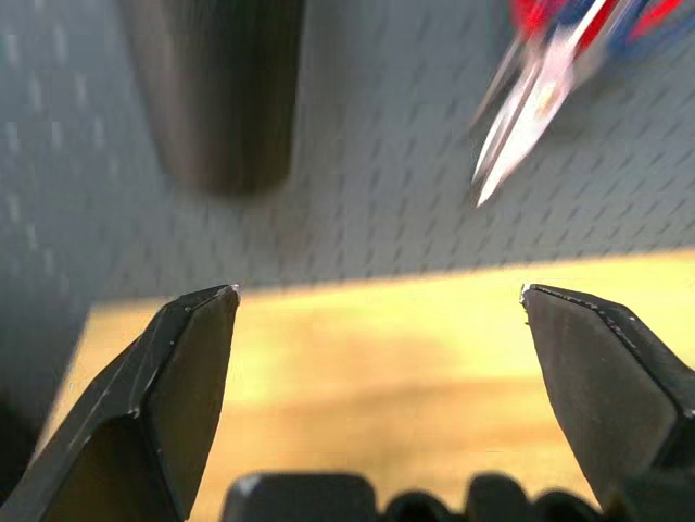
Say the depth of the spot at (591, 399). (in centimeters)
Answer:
8.0 centimeters
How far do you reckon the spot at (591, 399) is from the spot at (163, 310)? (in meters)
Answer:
0.082 meters
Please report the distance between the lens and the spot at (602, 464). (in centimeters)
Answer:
7.6 centimeters
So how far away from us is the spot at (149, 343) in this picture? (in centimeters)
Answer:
7.1 centimeters
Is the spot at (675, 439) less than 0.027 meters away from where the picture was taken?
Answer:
No
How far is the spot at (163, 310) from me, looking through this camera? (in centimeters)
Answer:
8.0 centimeters
